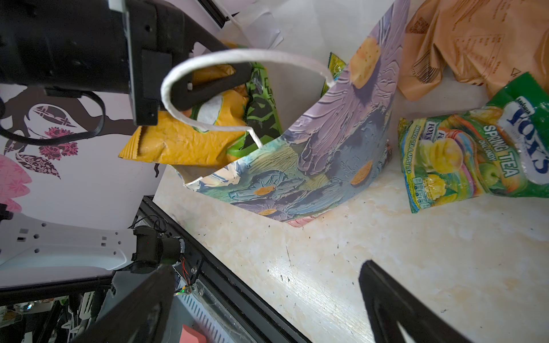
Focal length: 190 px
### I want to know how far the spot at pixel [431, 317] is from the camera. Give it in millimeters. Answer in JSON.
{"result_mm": 60}

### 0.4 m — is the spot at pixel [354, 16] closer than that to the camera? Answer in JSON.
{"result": true}

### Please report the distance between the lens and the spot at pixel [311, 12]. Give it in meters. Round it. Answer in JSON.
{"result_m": 0.21}

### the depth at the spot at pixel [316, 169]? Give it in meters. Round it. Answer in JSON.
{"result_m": 0.17}

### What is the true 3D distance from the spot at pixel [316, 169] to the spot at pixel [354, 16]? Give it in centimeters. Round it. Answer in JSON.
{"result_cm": 14}

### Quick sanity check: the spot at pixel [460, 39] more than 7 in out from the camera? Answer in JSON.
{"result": true}

